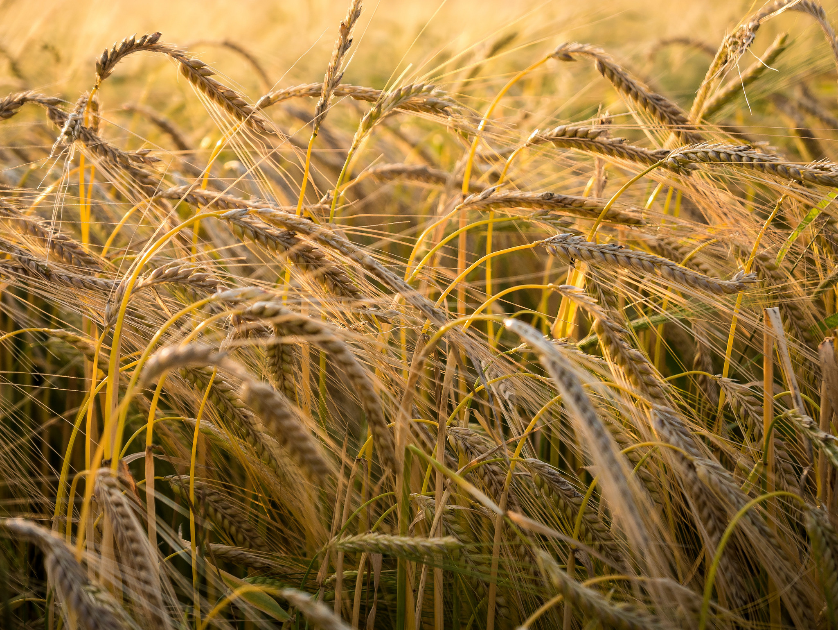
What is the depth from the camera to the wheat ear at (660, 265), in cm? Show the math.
Edge pixels: (541, 242), (748, 286)
True size parallel to the image plane ~ 10.4 cm
Size in pixels = sqrt((748 - 541)**2 + (286 - 242)**2) = 212 px
Focal length ~ 1880 px
Distance = focal length * true size / size in pixels = 1880 * 10.4 / 212 = 92.2 cm
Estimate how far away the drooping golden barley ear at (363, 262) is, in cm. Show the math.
Edge pixels: (260, 208), (445, 317)
True size parallel to the image plane ~ 10.6 cm
Size in pixels = sqrt((445 - 260)**2 + (317 - 208)**2) = 215 px
Distance = focal length * true size / size in pixels = 1880 * 10.6 / 215 = 92.7 cm
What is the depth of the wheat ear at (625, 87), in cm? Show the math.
Edge pixels: (561, 44), (701, 139)
True size parallel to the image plane ~ 9.4 cm
Size in pixels = sqrt((701 - 561)**2 + (139 - 44)**2) = 169 px
Distance = focal length * true size / size in pixels = 1880 * 9.4 / 169 = 104.6 cm
